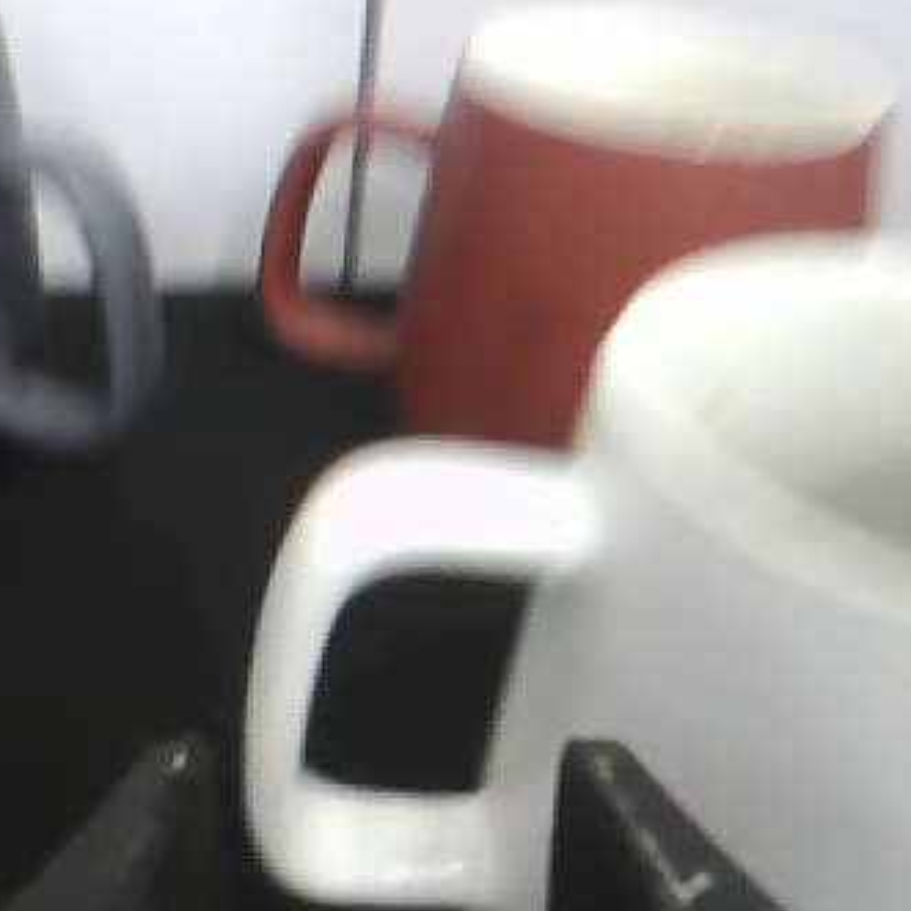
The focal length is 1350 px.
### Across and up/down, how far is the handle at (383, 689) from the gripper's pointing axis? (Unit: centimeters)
You'd move 0.2cm right and 3.9cm down.

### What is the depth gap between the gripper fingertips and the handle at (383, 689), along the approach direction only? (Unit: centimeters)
That'd be 9.3cm.

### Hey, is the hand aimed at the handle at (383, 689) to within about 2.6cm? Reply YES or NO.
NO

